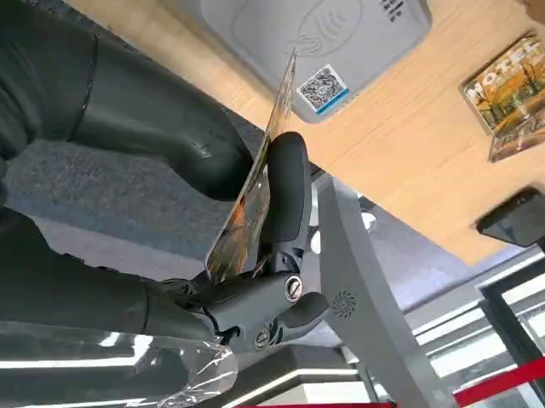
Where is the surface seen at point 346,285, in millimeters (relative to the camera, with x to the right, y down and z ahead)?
(250, 278, 1261)

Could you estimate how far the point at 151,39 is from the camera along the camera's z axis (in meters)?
0.181

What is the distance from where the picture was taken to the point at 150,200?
129.5cm

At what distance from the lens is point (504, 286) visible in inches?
135.28

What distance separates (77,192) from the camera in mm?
1170

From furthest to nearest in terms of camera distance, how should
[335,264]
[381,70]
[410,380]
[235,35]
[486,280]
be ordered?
[486,280] → [335,264] → [410,380] → [381,70] → [235,35]

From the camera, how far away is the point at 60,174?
1101mm

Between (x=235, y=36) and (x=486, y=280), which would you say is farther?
(x=486, y=280)

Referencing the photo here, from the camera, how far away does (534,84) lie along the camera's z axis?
11.03 inches

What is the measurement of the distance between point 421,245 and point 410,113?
2.301 m

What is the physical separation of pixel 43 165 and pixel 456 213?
1.097m

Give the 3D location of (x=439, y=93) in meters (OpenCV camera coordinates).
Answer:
(0.120, -0.080, 0.267)

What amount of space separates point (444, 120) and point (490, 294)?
371.8cm

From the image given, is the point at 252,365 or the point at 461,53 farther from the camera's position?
the point at 252,365

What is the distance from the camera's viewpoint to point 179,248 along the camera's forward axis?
5.151 feet

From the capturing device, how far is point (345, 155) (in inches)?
11.41

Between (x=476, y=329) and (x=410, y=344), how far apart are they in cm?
262.4
